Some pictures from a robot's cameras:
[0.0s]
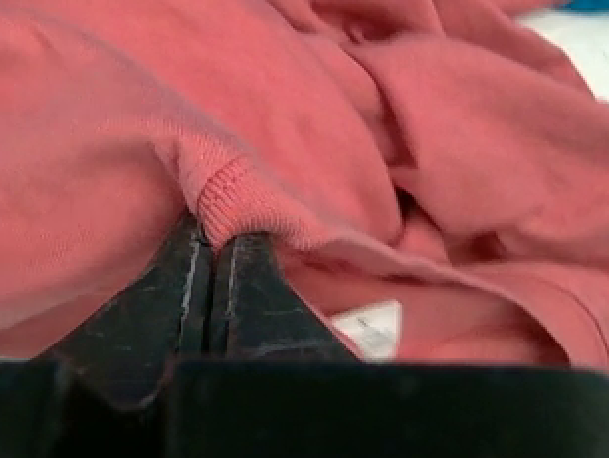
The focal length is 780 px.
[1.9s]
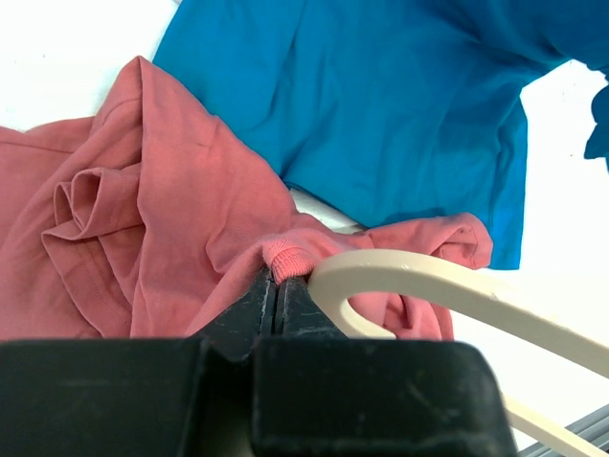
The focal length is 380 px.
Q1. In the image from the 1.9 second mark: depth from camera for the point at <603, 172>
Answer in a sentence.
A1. The point at <603, 172> lies at roughly 46.2 cm from the camera.

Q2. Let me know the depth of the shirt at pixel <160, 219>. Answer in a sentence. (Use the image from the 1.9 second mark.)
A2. The camera is separated from the shirt at pixel <160, 219> by 22.9 cm.

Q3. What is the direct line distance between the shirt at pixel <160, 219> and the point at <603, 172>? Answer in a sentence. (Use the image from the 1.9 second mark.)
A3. Between the shirt at pixel <160, 219> and the point at <603, 172>, the distance is 51.3 cm.

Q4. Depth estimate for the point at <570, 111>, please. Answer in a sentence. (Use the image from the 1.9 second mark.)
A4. The z-distance from the camera to the point at <570, 111> is 44.4 cm.

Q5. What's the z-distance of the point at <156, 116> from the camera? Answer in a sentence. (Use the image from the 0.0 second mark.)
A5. The point at <156, 116> sits 15.9 cm from the camera.

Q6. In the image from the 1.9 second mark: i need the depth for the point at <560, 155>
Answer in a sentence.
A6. Relative to the camera, the point at <560, 155> sits at a depth of 43.7 cm.

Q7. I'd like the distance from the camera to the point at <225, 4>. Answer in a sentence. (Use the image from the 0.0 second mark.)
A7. Relative to the camera, the point at <225, 4> sits at a depth of 22.4 cm.

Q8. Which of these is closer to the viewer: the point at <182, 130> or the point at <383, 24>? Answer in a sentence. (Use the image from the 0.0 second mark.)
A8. When the point at <182, 130> and the point at <383, 24> are compared by distance to the camera, the closer is the point at <182, 130>.

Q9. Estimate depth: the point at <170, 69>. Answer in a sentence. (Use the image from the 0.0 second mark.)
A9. As far as I can tell, the point at <170, 69> is 21.9 cm from the camera.

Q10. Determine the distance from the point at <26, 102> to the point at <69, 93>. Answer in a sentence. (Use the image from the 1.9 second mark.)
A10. Going straight from the point at <26, 102> to the point at <69, 93> covers 2.8 cm.

